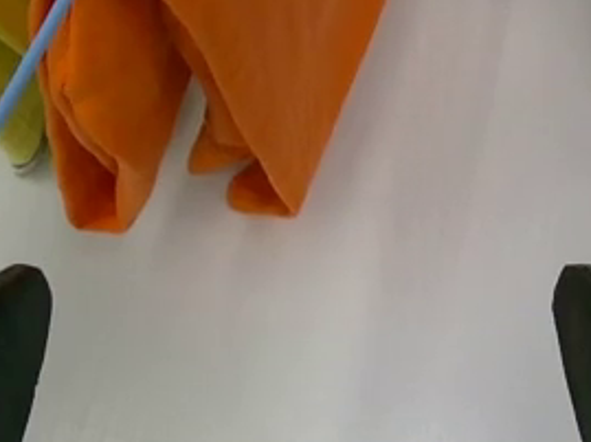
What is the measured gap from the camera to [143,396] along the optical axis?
46.5 cm

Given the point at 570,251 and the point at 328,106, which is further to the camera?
the point at 570,251

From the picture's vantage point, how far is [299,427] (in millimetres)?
462

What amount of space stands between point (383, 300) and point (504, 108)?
0.461 ft

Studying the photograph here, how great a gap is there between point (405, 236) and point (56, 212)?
19.8cm

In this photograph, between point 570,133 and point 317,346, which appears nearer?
point 317,346

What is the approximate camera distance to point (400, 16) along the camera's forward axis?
53.2cm

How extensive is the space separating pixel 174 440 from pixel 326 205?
0.499 feet

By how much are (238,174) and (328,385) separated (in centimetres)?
12.5

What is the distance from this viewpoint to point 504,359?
475 millimetres

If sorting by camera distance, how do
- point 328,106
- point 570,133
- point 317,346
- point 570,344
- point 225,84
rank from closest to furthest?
point 570,344, point 225,84, point 328,106, point 317,346, point 570,133

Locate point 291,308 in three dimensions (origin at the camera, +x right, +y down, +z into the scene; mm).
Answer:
(-2, 48, 480)

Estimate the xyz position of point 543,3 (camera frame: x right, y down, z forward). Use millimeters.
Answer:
(159, -139, 538)

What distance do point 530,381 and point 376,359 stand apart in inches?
3.34

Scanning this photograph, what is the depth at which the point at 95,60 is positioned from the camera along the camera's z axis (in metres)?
0.25

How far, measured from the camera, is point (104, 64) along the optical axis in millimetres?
250

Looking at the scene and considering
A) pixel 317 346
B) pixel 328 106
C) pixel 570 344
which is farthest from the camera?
pixel 317 346

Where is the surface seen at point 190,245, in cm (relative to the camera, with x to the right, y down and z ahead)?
(-5.9, 1.3, 48.8)

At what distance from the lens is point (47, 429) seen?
45.9 centimetres

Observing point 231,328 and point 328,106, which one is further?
point 231,328

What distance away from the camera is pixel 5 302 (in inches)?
5.12

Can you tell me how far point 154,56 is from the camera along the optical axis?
271 millimetres

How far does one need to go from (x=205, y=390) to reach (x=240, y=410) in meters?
0.02
